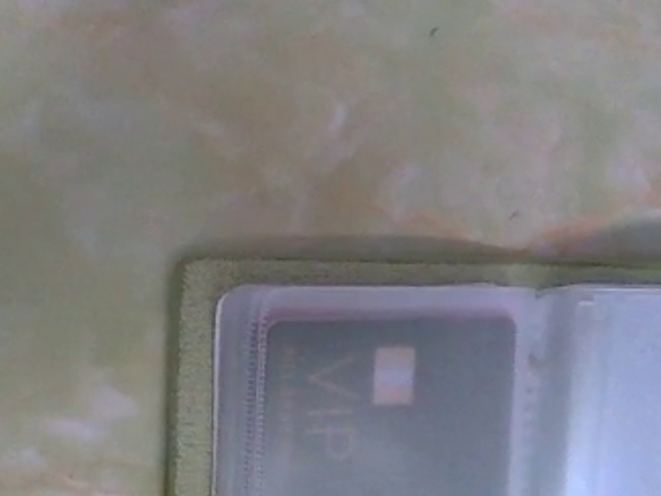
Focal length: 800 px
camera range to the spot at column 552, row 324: 17.9 cm
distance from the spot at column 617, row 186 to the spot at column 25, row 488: 14.5 cm
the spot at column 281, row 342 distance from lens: 14.6 cm
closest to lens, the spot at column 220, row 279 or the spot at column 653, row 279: the spot at column 220, row 279
